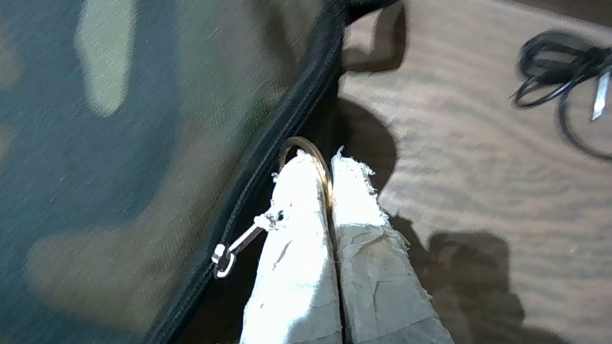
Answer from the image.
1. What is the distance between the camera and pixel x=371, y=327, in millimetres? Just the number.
72
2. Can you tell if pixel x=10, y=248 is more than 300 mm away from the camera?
no
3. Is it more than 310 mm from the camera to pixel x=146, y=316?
no
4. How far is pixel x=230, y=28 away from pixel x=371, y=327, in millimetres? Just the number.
111
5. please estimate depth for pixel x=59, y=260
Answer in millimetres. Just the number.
143
